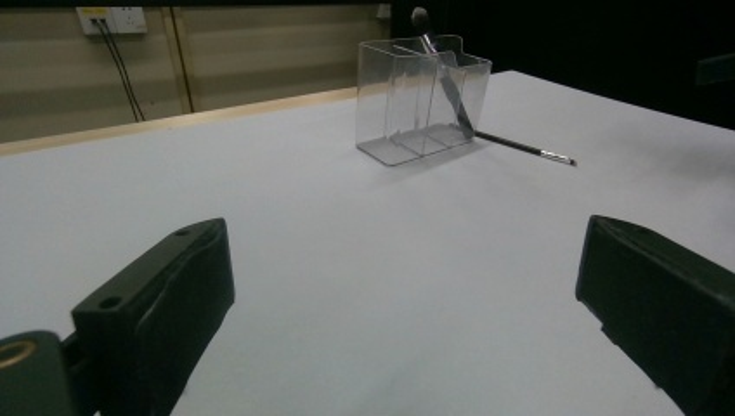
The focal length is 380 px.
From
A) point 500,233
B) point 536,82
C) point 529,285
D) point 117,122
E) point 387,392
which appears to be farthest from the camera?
point 117,122

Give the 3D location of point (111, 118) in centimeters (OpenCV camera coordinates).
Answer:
(-86.6, -30.4, 126.6)

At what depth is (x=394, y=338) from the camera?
194 mm

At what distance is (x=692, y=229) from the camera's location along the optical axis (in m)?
0.30

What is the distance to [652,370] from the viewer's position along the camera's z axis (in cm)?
7.4

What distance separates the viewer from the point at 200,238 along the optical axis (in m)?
0.08

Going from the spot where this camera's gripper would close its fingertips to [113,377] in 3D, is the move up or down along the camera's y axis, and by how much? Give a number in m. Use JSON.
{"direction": "down", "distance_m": 0.020}

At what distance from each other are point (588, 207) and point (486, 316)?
0.562 feet

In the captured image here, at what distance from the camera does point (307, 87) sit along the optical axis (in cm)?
166.0

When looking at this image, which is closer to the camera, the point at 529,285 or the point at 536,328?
the point at 536,328

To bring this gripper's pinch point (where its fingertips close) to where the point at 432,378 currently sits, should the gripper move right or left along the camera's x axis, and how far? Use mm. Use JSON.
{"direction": "right", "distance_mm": 21}

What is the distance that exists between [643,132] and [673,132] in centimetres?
4.4

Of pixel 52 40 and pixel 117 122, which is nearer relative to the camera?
pixel 52 40

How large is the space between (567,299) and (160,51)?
144.7cm

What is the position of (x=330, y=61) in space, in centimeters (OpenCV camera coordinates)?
(-16.0, -65.2, 166.7)

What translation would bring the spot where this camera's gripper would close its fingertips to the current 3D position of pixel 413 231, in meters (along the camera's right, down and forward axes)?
(0.024, 0.010, 0.161)

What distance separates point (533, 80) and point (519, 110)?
173 millimetres

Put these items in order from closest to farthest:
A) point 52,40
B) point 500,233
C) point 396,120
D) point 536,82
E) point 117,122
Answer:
1. point 500,233
2. point 396,120
3. point 536,82
4. point 52,40
5. point 117,122

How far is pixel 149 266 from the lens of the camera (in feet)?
0.23

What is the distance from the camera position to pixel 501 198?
32.0 cm

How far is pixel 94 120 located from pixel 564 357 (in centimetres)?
149.5

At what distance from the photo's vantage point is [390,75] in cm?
31.6

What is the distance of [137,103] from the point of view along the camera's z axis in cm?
129.4

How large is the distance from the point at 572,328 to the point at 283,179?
0.24m

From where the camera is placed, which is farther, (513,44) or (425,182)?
(513,44)

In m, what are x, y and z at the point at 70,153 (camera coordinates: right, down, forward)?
(-0.269, -0.050, 0.338)

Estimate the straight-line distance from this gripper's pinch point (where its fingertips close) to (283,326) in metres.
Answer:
0.12
